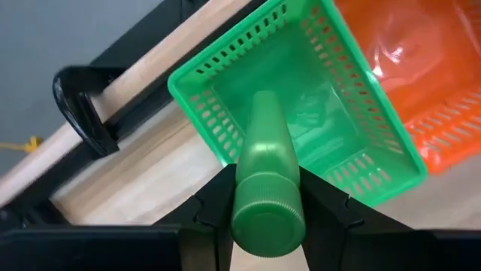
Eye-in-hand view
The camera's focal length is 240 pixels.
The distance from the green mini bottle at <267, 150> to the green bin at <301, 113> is 0.135 m.
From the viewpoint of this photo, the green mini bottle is 0.086 m away.
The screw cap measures 0.020 m across.
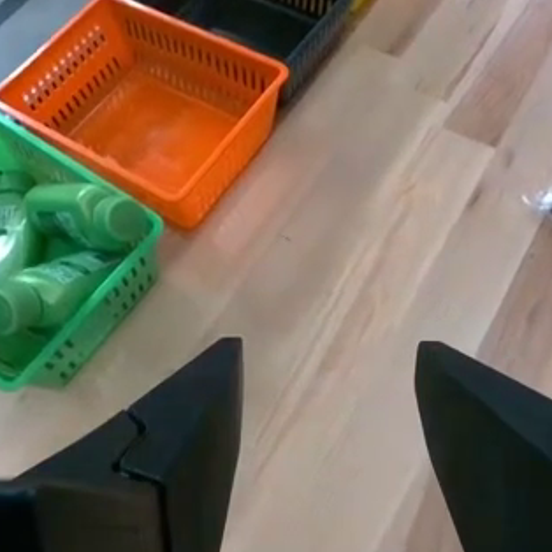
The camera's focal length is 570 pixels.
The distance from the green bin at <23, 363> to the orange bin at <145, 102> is 0.207 m.
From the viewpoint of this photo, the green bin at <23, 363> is 0.289 m away.
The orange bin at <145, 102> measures 0.153 m across.
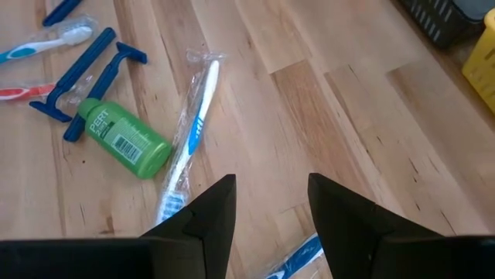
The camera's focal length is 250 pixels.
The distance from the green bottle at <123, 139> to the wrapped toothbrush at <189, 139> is 0.055 m.
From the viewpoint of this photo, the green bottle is 0.210 m away.
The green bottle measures 0.037 m across.
